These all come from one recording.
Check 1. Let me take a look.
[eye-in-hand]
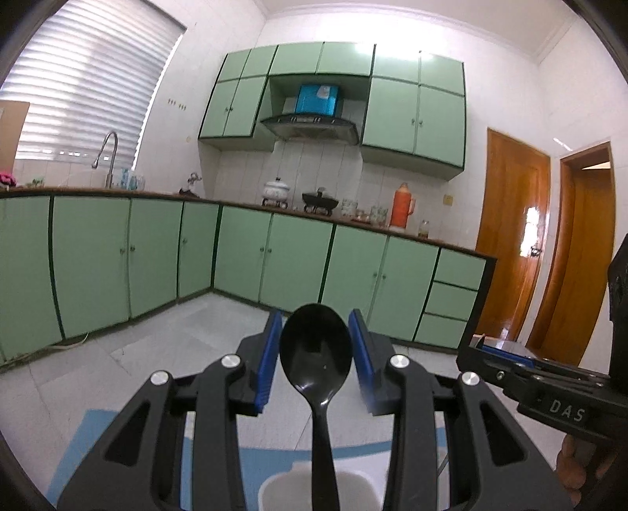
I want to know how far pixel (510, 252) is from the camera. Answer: Depth: 5.8 feet.
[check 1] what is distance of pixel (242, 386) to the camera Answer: It's roughly 0.2 feet from the lens.
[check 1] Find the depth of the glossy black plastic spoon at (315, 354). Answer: It's 0.3 feet away.
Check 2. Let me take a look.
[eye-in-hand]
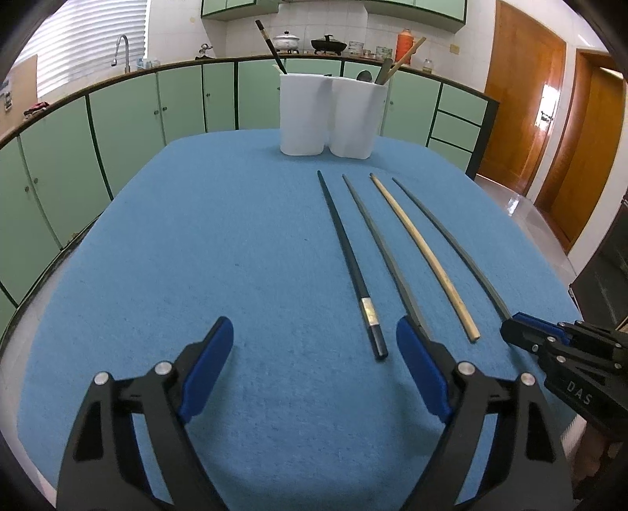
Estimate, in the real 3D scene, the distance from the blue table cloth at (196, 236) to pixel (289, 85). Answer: Around 0.7 feet, point to point.
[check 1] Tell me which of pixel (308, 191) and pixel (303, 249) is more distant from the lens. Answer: Pixel (308, 191), I'd say.
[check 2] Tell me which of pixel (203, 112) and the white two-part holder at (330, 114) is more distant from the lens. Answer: Pixel (203, 112) is deeper.
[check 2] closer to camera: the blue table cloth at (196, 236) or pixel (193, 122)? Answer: The blue table cloth at (196, 236), by the look of it.
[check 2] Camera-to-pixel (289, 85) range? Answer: I'd estimate 0.8 feet.
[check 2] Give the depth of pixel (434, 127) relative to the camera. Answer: Maybe 4.7 feet.
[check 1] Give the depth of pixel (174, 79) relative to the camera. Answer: Roughly 4.5 feet from the viewpoint.
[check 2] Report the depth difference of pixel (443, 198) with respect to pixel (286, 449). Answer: 0.6 feet behind.
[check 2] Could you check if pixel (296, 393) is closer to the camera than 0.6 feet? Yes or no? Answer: Yes
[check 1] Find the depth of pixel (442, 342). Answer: It's about 5.0 feet away.
